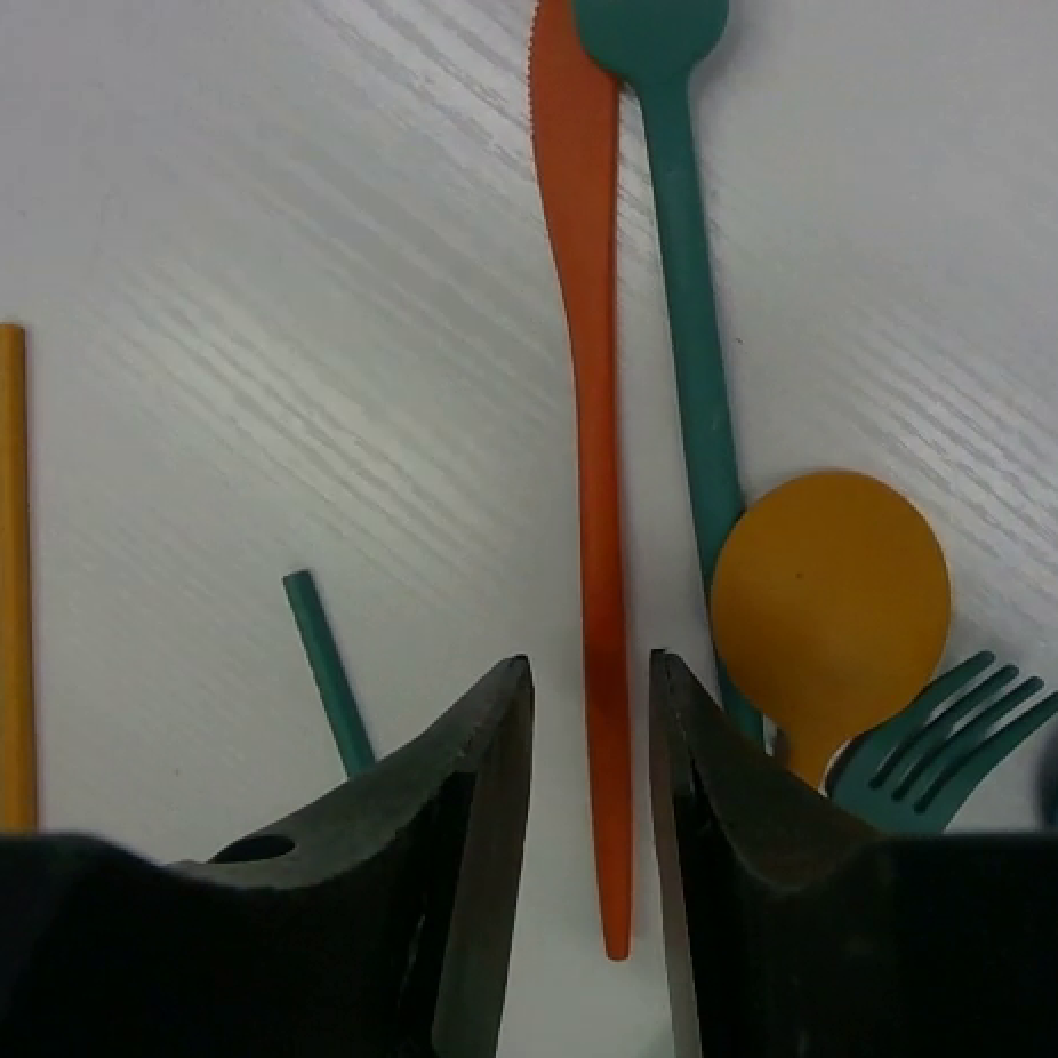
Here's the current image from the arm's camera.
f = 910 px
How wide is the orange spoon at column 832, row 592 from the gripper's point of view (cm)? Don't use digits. four centimetres
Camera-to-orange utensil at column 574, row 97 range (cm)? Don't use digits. fourteen centimetres
